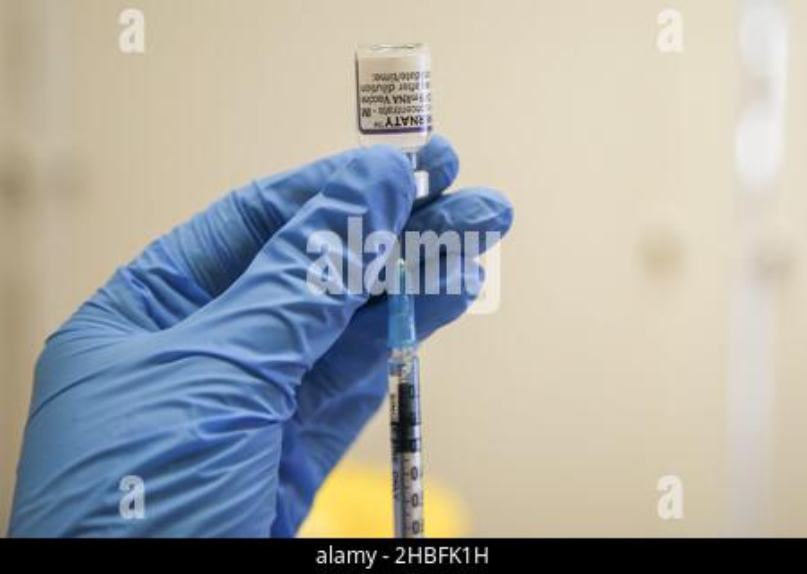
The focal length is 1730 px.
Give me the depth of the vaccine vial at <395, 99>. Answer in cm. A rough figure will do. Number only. 38
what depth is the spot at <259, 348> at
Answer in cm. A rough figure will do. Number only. 39
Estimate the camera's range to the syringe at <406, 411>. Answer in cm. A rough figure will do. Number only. 39
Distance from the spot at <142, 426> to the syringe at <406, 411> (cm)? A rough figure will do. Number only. 6
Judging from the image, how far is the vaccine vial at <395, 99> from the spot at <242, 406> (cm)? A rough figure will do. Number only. 8
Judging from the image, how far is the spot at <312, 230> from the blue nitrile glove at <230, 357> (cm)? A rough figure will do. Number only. 4
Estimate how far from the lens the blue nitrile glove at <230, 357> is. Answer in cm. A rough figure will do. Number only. 38
